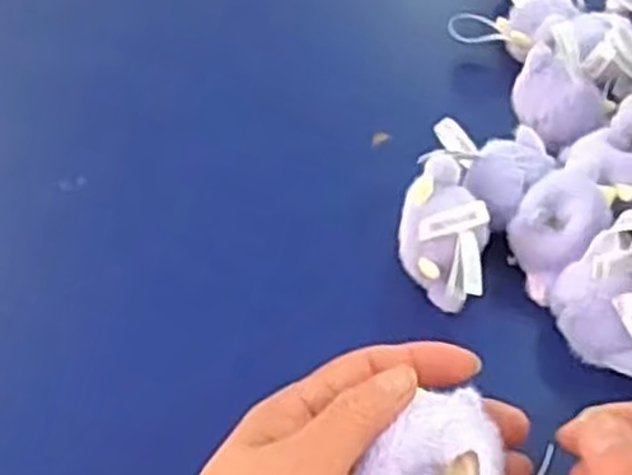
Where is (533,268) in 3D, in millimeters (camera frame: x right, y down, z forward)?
(116, 16, 472)

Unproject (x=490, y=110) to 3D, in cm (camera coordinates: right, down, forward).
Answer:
(11.5, -8.3, 58.8)

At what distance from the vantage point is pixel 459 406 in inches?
12.87

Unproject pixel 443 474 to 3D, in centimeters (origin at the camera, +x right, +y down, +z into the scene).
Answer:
(4.6, 8.5, 31.7)

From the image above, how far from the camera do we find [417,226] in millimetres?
467

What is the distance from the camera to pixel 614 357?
0.429 m

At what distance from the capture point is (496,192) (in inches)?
19.42

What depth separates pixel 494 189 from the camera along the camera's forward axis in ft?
1.624

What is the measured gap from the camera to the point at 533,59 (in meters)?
0.545

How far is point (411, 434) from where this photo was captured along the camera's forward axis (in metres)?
0.318

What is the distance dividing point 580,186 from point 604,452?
7.88 inches

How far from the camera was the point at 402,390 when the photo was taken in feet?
1.086

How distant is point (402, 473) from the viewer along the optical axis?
1.038 feet
